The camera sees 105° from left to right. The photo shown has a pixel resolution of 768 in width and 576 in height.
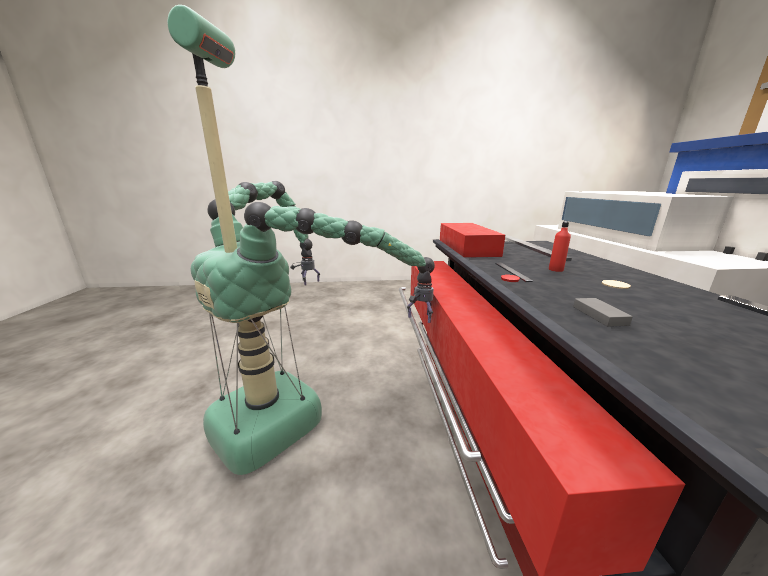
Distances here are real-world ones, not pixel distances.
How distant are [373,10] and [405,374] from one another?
12.280 ft

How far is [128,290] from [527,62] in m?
5.637

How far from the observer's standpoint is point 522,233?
412.3cm

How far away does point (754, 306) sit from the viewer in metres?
0.921

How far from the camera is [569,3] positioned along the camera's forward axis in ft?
10.727

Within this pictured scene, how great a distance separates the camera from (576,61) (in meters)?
3.466

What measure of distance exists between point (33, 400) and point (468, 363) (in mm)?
2729

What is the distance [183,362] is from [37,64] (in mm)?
3643

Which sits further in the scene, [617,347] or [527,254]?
[527,254]

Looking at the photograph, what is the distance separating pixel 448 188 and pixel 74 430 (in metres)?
3.976

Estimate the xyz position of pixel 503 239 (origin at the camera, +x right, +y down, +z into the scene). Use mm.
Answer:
(631, -256, 1555)

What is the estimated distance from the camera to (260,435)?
1.404 m

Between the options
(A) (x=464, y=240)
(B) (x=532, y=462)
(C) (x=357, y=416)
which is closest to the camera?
(B) (x=532, y=462)

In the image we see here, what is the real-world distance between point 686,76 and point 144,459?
6392mm

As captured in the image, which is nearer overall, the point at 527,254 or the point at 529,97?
the point at 527,254

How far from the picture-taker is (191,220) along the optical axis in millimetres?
3704

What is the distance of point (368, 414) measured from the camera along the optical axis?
177.5 centimetres

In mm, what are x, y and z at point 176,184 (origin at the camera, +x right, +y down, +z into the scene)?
(-2505, -1249, 3553)

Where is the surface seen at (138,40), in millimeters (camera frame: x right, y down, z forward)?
(-2559, -2580, 3068)

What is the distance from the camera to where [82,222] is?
3.608m

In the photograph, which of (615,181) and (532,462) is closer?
(532,462)

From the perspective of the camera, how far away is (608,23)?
11.037ft

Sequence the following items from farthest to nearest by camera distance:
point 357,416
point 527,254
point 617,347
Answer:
1. point 357,416
2. point 527,254
3. point 617,347
